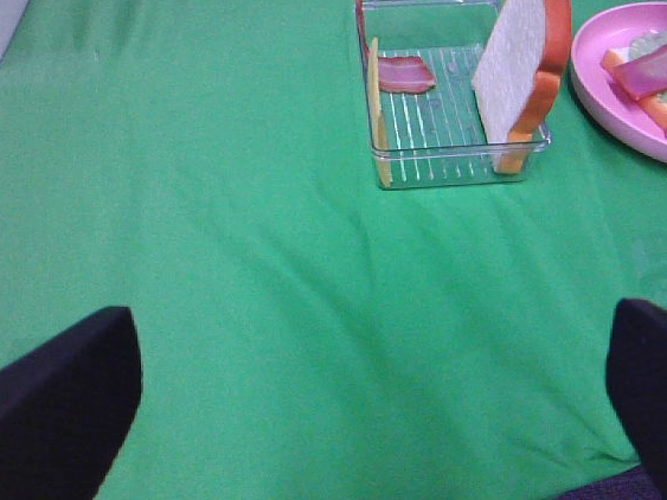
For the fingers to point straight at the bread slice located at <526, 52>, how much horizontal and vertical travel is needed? 11.3 cm right, 1.6 cm up.
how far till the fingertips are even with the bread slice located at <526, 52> 31.8 cm.
